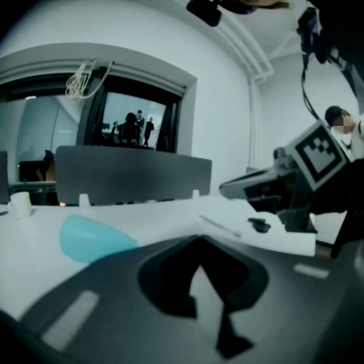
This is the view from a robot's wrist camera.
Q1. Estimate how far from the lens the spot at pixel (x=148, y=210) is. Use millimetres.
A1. 437 millimetres

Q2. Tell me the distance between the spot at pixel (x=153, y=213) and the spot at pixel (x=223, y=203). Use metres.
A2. 0.385 metres

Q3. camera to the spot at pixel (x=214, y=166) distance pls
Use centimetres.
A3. 95.0 centimetres

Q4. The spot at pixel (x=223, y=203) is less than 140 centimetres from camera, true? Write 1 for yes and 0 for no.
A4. 1

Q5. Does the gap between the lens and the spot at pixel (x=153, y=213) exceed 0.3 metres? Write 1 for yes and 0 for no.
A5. 1

